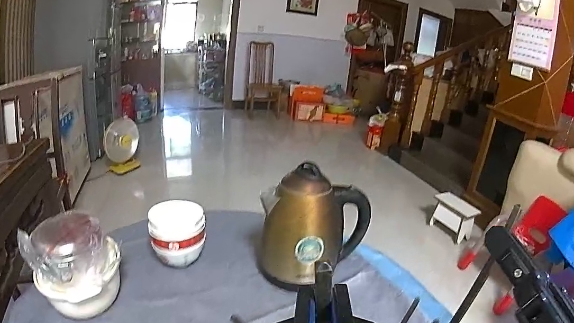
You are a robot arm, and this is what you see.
Ignore everything else; how wide is the brass-coloured kettle? Measure in cm. Tell me briefly. Looks like 23.2cm.
So how far away from us is the brass-coloured kettle in this picture? Measure in cm. Answer in a sentence. The camera is 56.0cm from the brass-coloured kettle.
